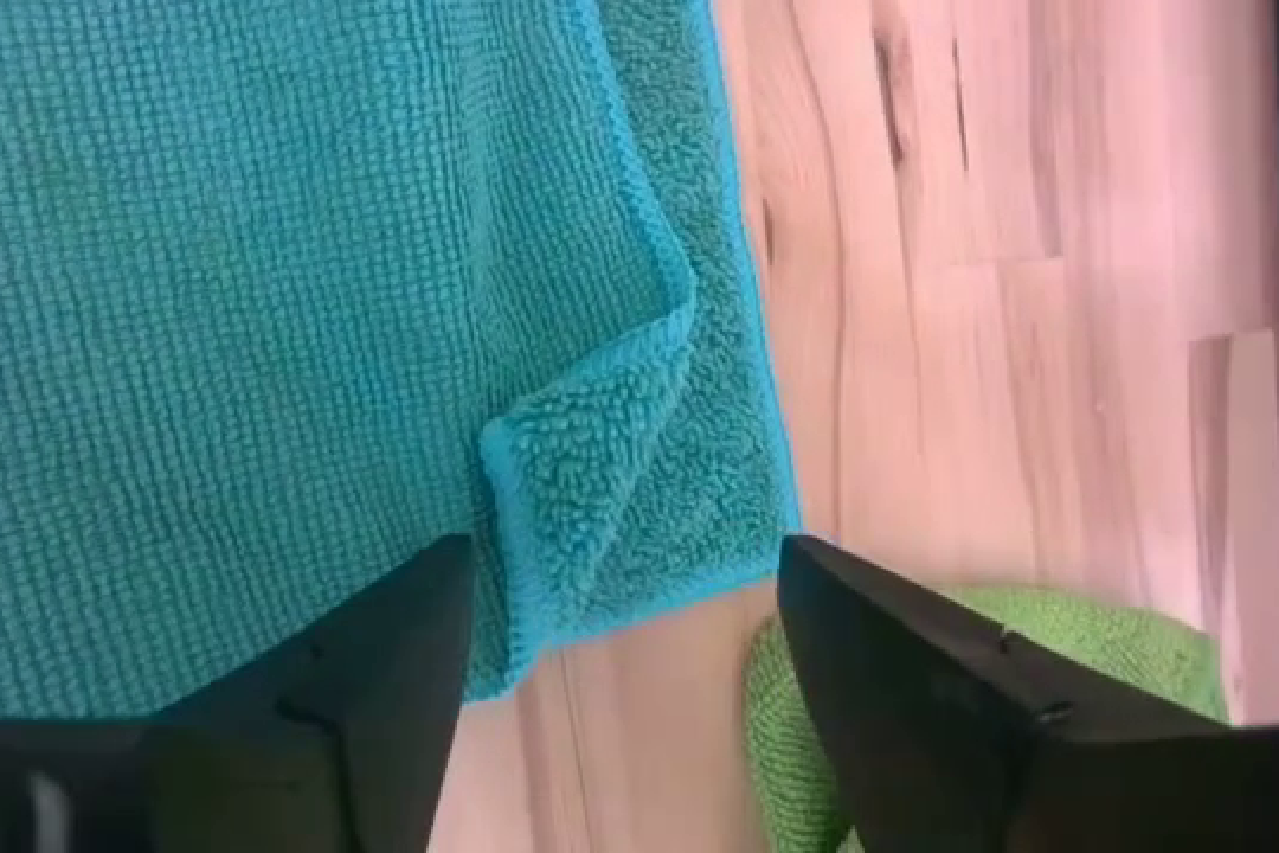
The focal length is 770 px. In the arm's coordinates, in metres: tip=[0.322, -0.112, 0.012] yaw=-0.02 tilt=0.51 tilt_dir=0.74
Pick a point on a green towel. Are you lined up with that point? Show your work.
Green towel: pixel (1123, 640)
Where the gripper would land: (577, 544)
Error right in the picture ~ 0.141 m
Error up in the picture ~ -0.031 m
Picture right, in the arm's axes = (cos(yaw), sin(yaw)) = (cos(-0.02), sin(-0.02)) = (1.000, -0.020)
Picture up, in the arm's axes = (-sin(yaw), cos(yaw)) = (0.020, 1.000)
Move = error right * picture right + error up * picture up = 0.141 * (1.000, -0.020) + (-0.031) * (0.020, 1.000) = (0.140, -0.034) m
Target = tip + move = (0.322, -0.112) + (0.140, -0.034) = (0.462, -0.146) m
Distance to move = sqrt(0.140**2 + (-0.034)**2) = 0.144 m
Lined up (within 0.02 m)? 0.144 >= 0.02, so no
